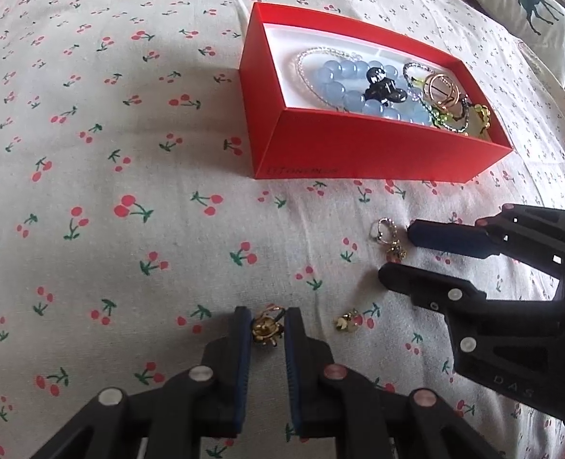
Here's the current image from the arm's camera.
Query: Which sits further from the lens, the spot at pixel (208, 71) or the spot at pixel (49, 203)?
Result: the spot at pixel (208, 71)
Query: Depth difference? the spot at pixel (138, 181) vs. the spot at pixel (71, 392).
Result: 4.2 cm
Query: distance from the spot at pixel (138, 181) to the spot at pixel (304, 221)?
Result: 8.6 cm
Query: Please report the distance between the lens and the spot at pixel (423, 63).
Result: 18.4 cm
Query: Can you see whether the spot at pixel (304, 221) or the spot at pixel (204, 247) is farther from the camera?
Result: the spot at pixel (304, 221)
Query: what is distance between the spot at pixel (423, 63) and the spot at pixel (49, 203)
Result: 26.4 cm
